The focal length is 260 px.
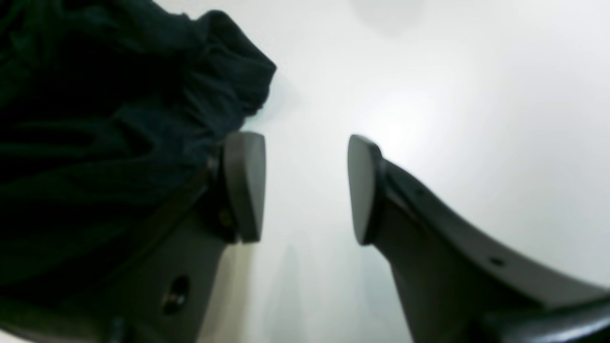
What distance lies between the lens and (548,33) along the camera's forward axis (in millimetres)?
243

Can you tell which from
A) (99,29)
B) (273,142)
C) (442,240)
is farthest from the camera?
(273,142)

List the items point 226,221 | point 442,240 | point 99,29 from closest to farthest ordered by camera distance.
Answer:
1. point 442,240
2. point 226,221
3. point 99,29

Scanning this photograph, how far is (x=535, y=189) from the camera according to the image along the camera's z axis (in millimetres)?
204

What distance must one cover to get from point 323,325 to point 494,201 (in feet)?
0.507

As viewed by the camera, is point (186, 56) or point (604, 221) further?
point (604, 221)

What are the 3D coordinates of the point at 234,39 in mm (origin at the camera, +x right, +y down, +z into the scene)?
(-42, -77, 153)

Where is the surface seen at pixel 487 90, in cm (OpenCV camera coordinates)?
(15.2, -6.8, 21.8)

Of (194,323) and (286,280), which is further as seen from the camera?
(286,280)

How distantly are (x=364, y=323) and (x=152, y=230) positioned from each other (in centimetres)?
15.0

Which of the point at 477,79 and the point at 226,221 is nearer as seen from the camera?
the point at 226,221

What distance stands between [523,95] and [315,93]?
0.598 ft

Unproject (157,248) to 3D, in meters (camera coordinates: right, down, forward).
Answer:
(-0.033, 0.017, 0.059)

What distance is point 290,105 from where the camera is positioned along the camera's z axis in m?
0.190

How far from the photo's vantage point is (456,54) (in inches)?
8.69

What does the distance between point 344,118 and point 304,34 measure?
0.075m

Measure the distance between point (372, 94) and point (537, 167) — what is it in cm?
14.7

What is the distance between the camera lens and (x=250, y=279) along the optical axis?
0.527 feet

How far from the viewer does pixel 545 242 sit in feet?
0.642

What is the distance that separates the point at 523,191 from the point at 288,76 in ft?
0.666

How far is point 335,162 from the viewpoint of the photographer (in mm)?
186

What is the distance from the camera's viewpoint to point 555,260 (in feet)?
0.635

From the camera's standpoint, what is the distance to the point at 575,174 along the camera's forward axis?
213 millimetres
